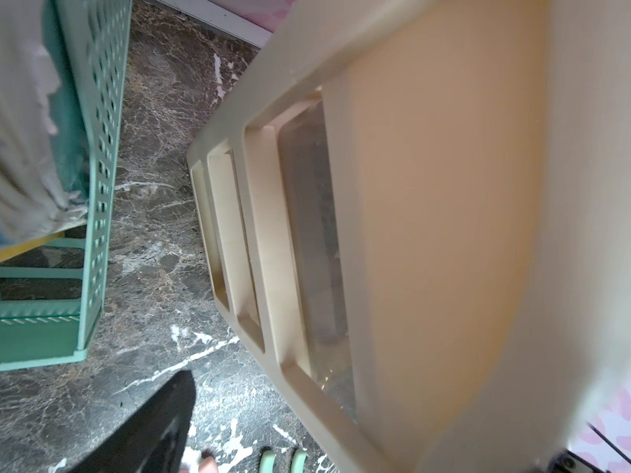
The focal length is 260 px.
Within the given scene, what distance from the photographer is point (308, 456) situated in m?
0.370

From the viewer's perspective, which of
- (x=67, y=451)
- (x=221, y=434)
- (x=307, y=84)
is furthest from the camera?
(x=221, y=434)

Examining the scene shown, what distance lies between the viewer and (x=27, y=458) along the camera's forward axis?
0.207 meters

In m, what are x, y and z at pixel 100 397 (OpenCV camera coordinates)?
(-0.194, 0.137, 0.232)

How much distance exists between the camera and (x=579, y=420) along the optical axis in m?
0.049

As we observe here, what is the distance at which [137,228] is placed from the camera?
0.237 m

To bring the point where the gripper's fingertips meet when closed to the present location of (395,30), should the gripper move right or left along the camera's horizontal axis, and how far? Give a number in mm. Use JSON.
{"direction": "right", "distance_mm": 20}

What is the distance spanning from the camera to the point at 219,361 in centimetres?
28.9

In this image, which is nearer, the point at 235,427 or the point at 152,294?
the point at 152,294

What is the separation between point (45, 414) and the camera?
212 mm

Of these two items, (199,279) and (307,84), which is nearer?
(307,84)

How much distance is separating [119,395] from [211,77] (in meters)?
0.300

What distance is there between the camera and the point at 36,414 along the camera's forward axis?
209mm

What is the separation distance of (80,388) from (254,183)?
25.1cm

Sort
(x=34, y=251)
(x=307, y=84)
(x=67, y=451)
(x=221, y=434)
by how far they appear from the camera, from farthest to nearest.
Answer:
(x=221, y=434), (x=67, y=451), (x=34, y=251), (x=307, y=84)

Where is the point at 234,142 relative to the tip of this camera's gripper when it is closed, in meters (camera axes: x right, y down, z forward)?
(-0.036, -0.092, 0.031)

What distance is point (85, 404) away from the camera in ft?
0.740

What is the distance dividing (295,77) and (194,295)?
0.246 m

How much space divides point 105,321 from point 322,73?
0.887 feet

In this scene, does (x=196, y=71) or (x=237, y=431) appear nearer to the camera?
(x=196, y=71)

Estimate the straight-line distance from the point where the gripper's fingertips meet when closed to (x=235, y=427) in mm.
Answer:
278

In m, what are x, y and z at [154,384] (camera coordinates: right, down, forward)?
(-0.159, 0.137, 0.255)

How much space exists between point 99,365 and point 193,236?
0.132 m

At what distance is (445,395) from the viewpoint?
2.83 inches

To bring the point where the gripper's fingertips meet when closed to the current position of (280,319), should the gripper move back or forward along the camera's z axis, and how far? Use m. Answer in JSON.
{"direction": "forward", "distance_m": 0.044}

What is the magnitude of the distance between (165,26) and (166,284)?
22.6 cm

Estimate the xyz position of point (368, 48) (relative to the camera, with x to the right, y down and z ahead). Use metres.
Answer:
(0.012, -0.042, 0.063)
